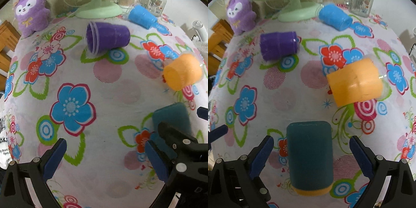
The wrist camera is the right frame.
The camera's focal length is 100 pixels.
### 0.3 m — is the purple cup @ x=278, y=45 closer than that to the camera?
yes

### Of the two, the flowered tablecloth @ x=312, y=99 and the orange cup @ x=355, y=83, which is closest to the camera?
the orange cup

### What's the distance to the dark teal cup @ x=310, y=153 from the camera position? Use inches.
about 4.3 in

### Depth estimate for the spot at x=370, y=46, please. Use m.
about 0.188 m

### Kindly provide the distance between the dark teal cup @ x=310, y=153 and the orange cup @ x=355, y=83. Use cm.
about 10.4 cm

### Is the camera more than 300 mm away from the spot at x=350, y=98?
no

